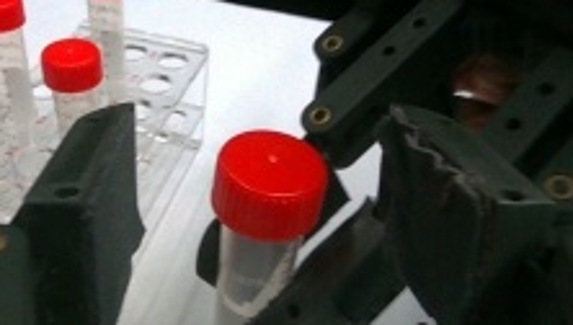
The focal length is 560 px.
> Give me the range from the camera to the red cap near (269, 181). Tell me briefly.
0.100 metres from the camera.
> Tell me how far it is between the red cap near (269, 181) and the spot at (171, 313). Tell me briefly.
About 0.181 metres, straight-line.
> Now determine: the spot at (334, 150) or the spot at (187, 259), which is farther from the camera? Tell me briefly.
The spot at (187, 259) sits farther back.
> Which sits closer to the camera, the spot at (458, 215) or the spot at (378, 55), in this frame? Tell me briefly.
Looks like the spot at (458, 215).
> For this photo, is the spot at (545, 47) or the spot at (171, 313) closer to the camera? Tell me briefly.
The spot at (545, 47), by the look of it.
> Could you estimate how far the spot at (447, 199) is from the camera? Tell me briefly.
About 0.081 metres.
